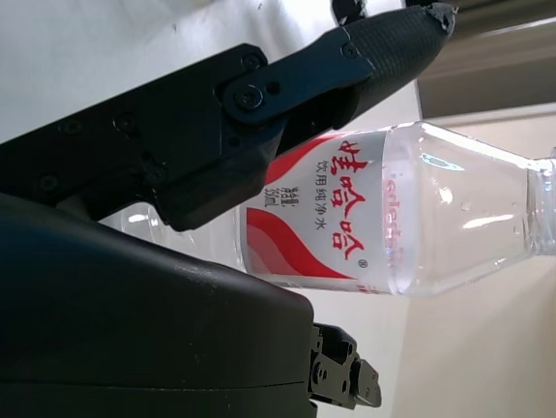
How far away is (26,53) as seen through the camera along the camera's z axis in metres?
0.127

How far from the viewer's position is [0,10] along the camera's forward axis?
12.1 cm

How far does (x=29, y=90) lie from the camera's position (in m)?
0.128

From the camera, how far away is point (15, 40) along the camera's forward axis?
0.409 ft

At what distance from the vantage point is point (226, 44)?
212mm

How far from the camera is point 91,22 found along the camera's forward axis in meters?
0.146

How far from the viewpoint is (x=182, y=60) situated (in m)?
0.185

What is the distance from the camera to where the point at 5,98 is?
0.402 ft

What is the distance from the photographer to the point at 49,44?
0.133 metres
